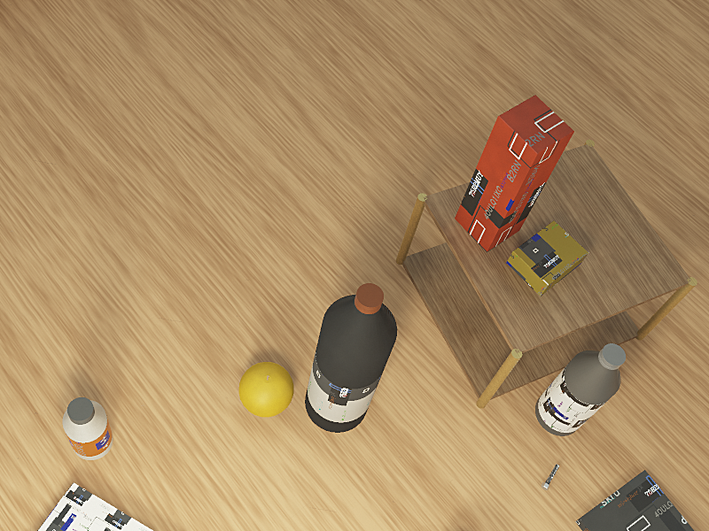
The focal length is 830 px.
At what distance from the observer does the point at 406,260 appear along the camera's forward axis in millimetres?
1289

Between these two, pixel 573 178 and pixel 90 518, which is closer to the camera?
pixel 90 518

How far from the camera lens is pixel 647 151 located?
1488mm

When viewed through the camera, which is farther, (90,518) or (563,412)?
(563,412)

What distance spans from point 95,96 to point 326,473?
0.734 meters

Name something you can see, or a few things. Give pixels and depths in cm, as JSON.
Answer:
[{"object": "bottle", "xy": [580, 389], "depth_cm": 106.4}, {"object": "box", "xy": [547, 257], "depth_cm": 109.0}]

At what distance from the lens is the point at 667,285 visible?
113.2cm

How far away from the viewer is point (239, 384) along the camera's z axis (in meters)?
1.113

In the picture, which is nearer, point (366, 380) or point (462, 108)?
point (366, 380)

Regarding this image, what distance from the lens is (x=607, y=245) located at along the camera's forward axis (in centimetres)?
115.3

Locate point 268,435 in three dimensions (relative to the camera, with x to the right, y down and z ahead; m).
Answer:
(-0.117, 0.230, 1.124)

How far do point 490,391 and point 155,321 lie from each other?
1.577 ft

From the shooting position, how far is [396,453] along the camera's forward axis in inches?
44.72

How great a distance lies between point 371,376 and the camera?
0.990 meters

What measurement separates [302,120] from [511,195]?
51.6 centimetres

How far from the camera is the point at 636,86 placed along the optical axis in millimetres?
1571

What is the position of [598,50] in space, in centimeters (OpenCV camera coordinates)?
(47.1, -41.4, 160.7)

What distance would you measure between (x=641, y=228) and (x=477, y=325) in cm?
27.2
